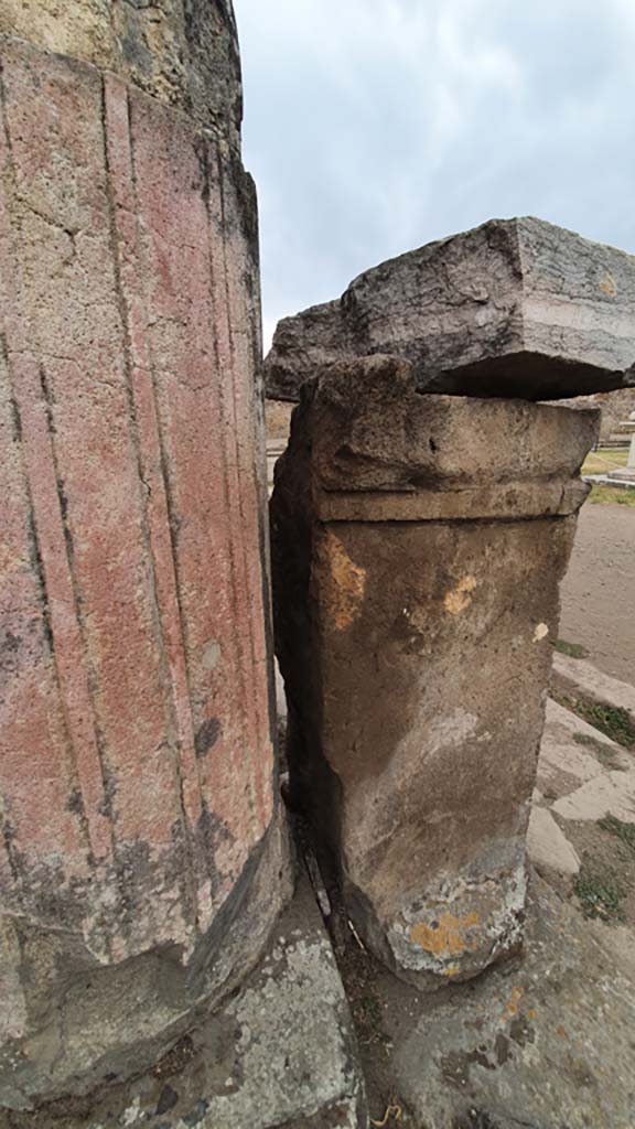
Wider than 88 cm? I mean the rectangular stone block @ (420, 651). Reply YES or NO. NO
Compute the real length of the rectangular stone block @ (420, 651). 108.0 cm
